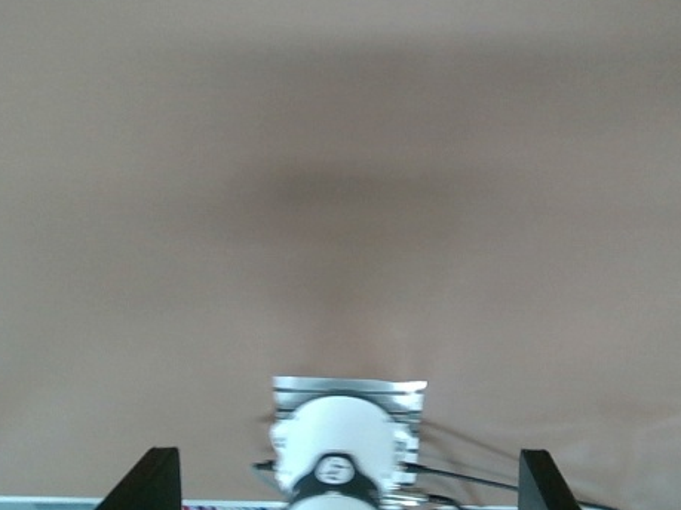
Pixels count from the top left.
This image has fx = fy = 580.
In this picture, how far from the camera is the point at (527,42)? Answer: roughly 524 millimetres
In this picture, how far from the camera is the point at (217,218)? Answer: roughly 647 millimetres
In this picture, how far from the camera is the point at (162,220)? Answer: roughly 653 millimetres
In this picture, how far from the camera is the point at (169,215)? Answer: roughly 649 millimetres
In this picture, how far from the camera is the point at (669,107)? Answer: roughly 546 millimetres
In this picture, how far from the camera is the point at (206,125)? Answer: roughly 591 millimetres
